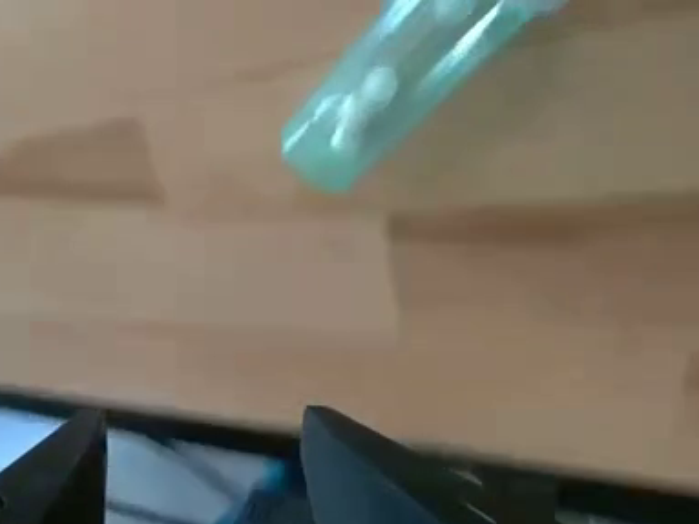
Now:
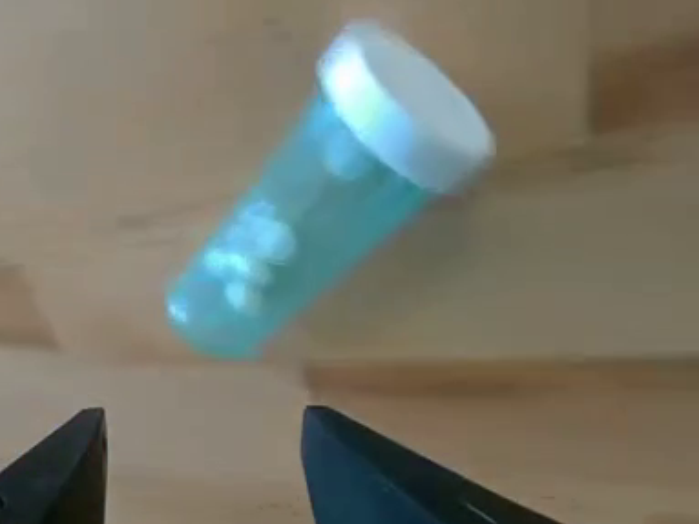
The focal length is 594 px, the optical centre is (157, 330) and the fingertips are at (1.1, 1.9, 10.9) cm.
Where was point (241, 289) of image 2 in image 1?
[344, 133]
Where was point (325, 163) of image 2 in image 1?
[434, 5]
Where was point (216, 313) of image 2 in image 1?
[319, 158]
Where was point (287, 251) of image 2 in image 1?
[388, 93]
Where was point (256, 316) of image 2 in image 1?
[353, 159]
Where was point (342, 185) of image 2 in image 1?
[446, 25]
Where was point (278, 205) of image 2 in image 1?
[384, 49]
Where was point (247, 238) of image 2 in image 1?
[353, 83]
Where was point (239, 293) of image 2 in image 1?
[342, 137]
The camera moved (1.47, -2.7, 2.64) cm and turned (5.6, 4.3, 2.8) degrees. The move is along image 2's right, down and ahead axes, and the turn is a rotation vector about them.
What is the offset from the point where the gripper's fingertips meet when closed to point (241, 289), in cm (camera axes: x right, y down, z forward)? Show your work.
Match in image 1: (344, 133)
Lens distortion: small
Corrected for the turn = (344, 133) rotated by (-5.6, -4.3, -2.8) degrees = (284, 191)
Parallax in y = 191 - 289 = -98 px
Pixels from centre = 191 - 330 = -139 px
Depth = (focal length * move down - pixels from centre * move ahead) / parallax = (594 * (-2.7) - (-139) * 2.64) / (-98) = (-1603.8 - (-366.96)) / (-98) = -1236.84 / (-98) = 12.6 cm
Right of the camera = (x - centre x) * depth / focal length = (241 - 157) * 12.6 / 594 = 1.8 cm
Down from the camera = (y - centre y) * depth / focal length = (289 - 330) * 12.6 / 594 = -0.9 cm
From the fingertips = (right, down, depth) - fingertips = (1.8, -0.9, 12.6) - (1.1, 1.9, 10.9) = (0.7, -2.8, 1.7) cm
Between the fingers? no
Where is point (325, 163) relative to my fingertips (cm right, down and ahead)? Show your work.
Match in image 1: (434, 5)
Lens distortion: small
Corrected for the turn = (434, 5) rotated by (-5.6, -4.3, -2.8) degrees = (357, 74)
Parallax in y = 74 - 163 = -89 px
Pixels from centre = 74 - 330 = -256 px
Depth = (focal length * move down - pixels from centre * move ahead) / parallax = (594 * (-2.7) - (-256) * 2.64) / (-89) = (-1603.8 - (-675.84)) / (-89) = -927.96 / (-89) = 10.4 cm
Right of the camera = (x - centre x) * depth / focal length = (325 - 157) * 10.4 / 594 = 2.9 cm
Down from the camera = (y - centre y) * depth / focal length = (163 - 330) * 10.4 / 594 = -2.9 cm
From the fingertips = (right, down, depth) - fingertips = (2.9, -2.9, 10.4) - (1.1, 1.9, 10.9) = (1.8, -4.8, -0.5) cm
Between the fingers? no
